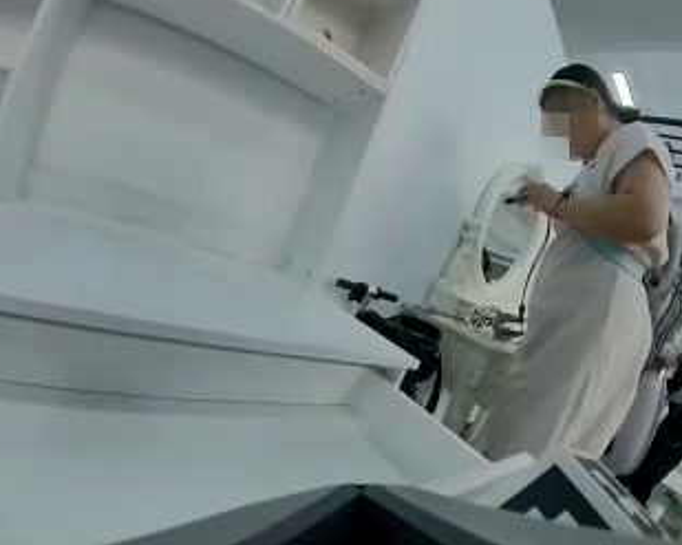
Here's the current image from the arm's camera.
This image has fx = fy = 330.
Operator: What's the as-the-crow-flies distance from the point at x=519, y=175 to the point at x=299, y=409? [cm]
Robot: Somewhere around 147 centimetres.
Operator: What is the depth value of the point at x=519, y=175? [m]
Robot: I'd say 1.43 metres.
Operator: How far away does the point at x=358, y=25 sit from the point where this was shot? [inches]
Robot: The depth is 35 inches.
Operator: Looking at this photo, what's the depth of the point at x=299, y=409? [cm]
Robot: The point at x=299, y=409 sits about 47 centimetres away.
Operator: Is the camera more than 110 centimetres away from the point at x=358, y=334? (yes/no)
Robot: no
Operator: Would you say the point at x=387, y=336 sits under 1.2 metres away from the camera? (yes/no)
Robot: yes
